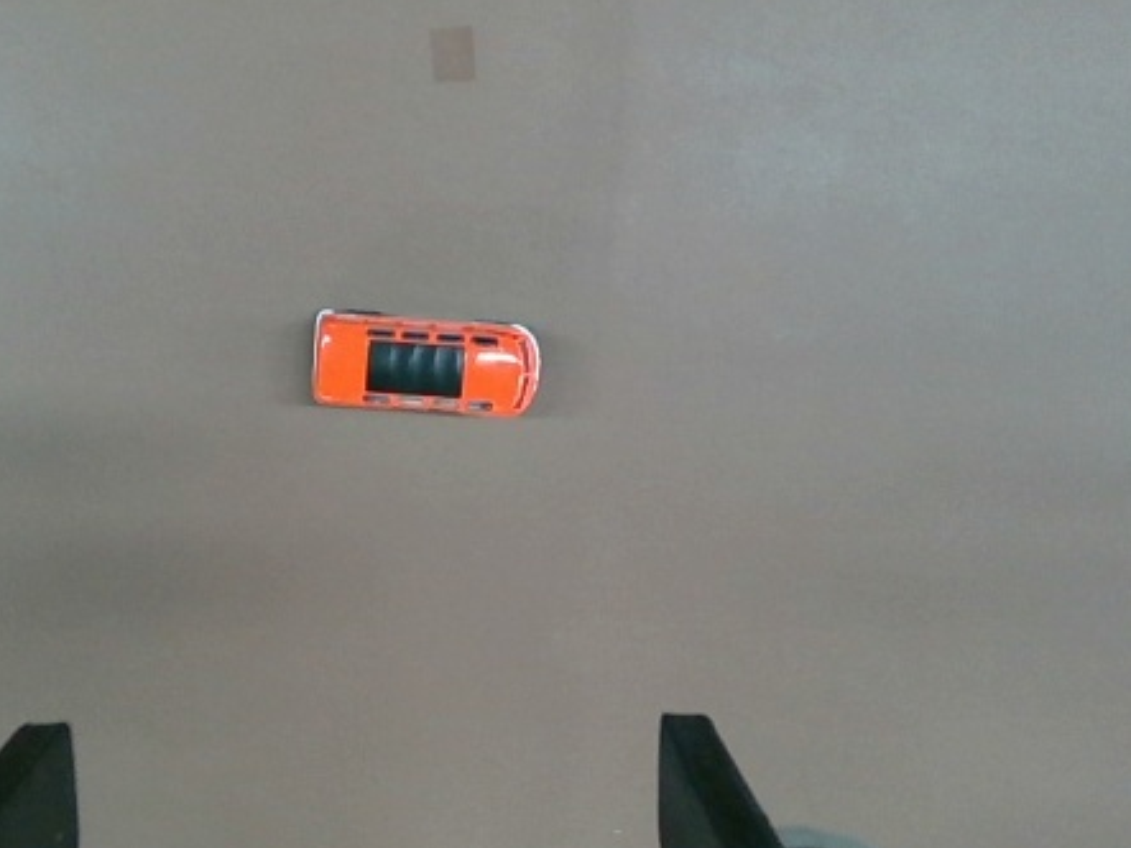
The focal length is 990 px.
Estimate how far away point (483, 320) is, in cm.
56.4
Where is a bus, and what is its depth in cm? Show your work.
Location: (425, 363)
Opposite edges: (315, 355), (539, 370)
Size in the image = √((539 - 315)² + (370 - 355)²) = 225 px
Physical size ≈ 11.9 cm
Distance from the camera = focal length · physical size / size in the image = 990 · 11.9 / 225 = 52.4 cm
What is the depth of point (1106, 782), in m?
0.601
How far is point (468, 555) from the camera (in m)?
0.582
